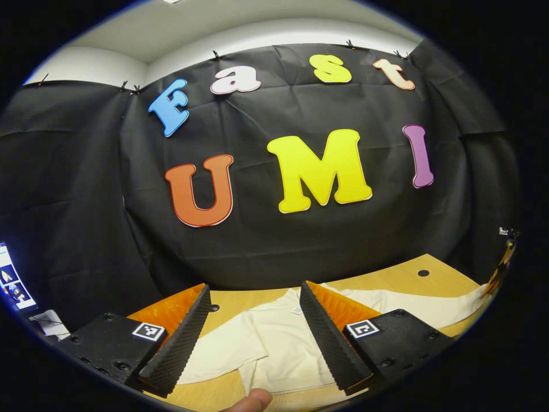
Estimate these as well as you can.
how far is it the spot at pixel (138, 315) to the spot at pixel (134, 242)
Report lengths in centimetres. 86.3 cm
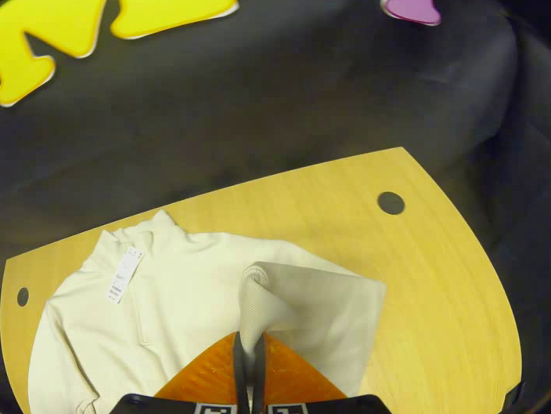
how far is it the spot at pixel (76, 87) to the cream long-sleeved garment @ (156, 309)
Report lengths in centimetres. 41.5 cm
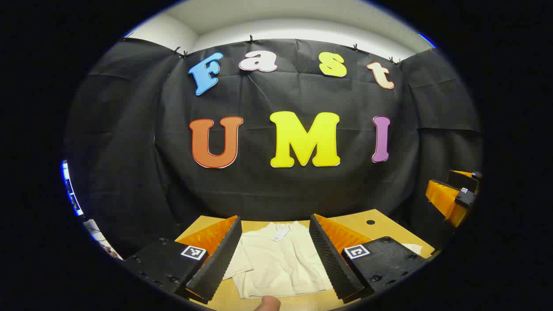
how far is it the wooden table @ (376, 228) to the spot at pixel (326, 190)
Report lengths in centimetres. 37.9 cm
